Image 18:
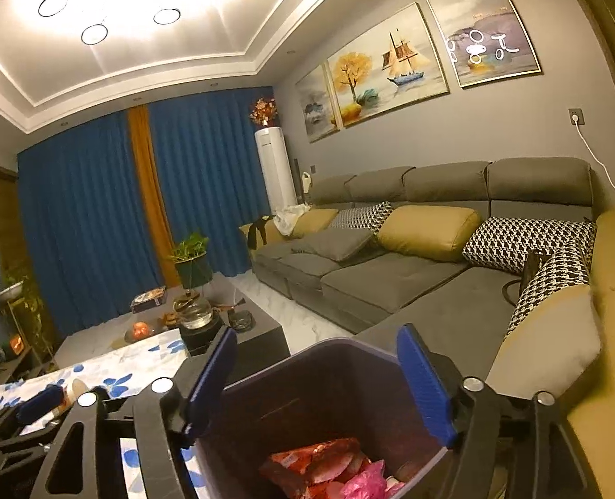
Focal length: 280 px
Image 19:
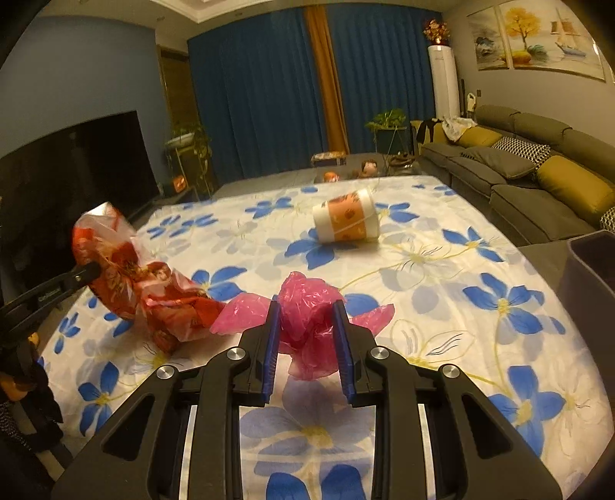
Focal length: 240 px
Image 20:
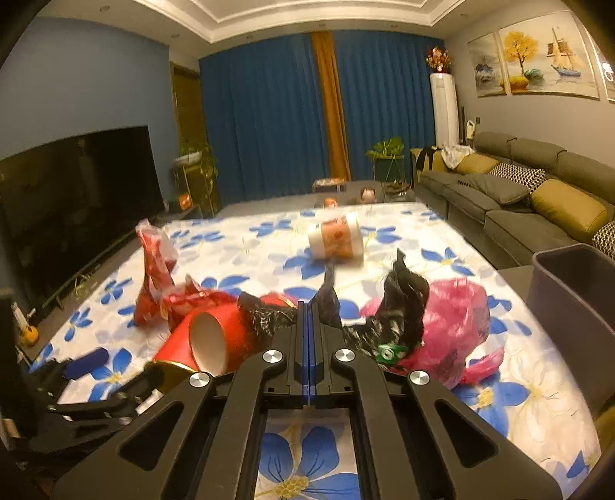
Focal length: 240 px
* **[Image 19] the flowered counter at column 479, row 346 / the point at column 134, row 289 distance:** 0.3 m
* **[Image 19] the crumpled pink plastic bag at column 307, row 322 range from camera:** 0.1 m
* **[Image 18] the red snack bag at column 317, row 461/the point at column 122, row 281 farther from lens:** The point at column 122, row 281
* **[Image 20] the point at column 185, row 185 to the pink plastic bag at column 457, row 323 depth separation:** 2.0 m
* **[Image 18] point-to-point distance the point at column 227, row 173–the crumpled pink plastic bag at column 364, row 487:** 3.4 m
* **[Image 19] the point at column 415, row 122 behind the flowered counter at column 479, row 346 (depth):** 2.0 m
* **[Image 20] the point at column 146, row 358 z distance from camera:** 0.2 m
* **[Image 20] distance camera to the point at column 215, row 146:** 3.0 m
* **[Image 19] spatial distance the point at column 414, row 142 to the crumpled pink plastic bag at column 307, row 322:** 2.8 m
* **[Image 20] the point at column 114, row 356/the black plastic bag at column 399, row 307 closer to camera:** The black plastic bag at column 399, row 307
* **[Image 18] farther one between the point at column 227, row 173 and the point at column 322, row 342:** The point at column 227, row 173
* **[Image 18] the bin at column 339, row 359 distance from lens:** 0.3 m
